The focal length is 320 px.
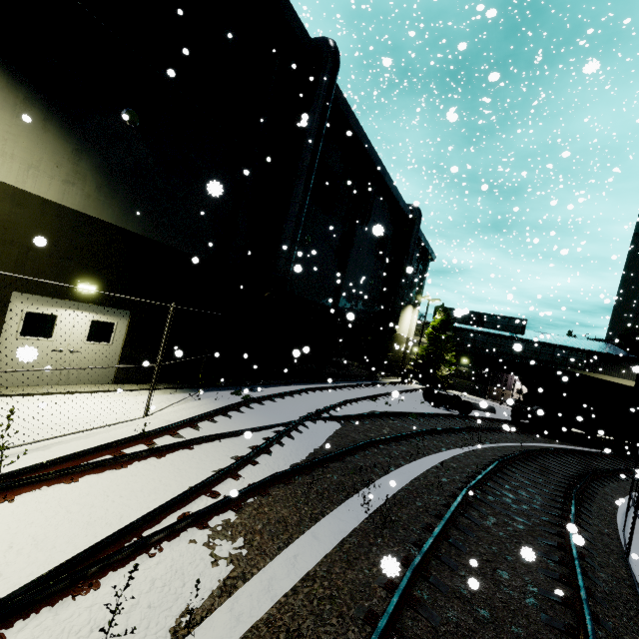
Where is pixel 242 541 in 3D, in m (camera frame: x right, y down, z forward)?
(-1.12, 3.23, 4.64)

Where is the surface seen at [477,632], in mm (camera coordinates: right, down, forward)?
(1974, 3905, 3986)

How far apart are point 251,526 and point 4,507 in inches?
127

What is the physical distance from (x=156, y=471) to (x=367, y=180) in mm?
21027

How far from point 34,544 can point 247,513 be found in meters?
2.68

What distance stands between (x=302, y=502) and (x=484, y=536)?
3705 mm

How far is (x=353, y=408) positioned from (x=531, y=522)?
828cm

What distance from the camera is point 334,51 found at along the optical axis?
1426cm

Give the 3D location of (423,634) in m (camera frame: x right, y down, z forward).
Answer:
(1.23, 3.71, 3.77)

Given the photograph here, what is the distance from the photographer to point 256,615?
3.66 metres

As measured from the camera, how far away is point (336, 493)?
22.3 feet

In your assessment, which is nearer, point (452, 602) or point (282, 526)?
point (452, 602)

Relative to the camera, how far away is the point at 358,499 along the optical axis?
6.89 meters

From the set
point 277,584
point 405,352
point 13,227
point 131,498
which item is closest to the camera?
point 277,584

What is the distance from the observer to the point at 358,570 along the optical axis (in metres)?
4.61

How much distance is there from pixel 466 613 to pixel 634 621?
3.10 m

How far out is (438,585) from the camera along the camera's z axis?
461 centimetres

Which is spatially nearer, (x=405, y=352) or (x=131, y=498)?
(x=131, y=498)

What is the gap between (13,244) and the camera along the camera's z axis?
789 centimetres

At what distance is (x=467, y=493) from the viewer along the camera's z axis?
7.97 m

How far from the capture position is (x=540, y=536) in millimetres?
6855

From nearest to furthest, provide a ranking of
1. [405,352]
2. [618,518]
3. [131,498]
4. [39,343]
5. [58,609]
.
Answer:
[58,609] < [131,498] < [39,343] < [618,518] < [405,352]
